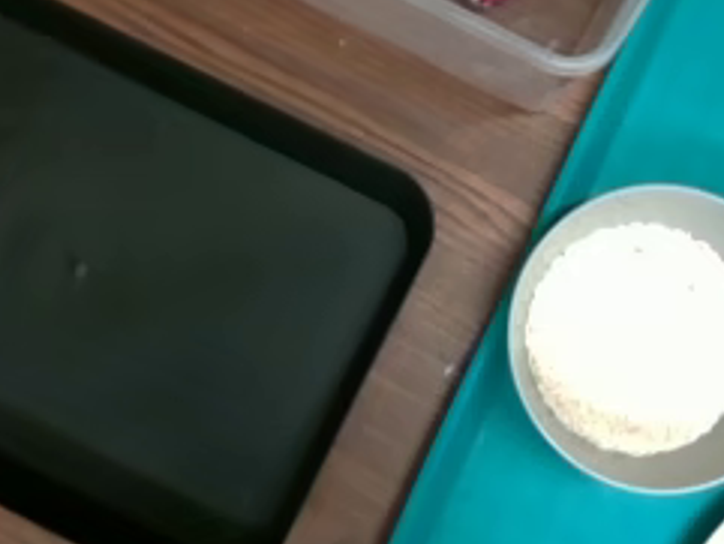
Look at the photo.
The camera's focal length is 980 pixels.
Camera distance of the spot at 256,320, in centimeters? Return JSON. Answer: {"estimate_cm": 42.4}
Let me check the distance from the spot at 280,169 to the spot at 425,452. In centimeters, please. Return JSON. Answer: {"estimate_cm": 13.7}
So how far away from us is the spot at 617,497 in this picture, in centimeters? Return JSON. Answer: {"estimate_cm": 41.0}
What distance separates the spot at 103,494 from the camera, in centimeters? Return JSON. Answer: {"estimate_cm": 41.9}
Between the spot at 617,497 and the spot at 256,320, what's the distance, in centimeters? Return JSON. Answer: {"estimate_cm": 17.2}
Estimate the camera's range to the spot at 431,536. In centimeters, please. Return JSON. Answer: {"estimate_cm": 41.2}
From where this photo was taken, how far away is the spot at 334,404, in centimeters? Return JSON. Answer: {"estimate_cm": 41.8}
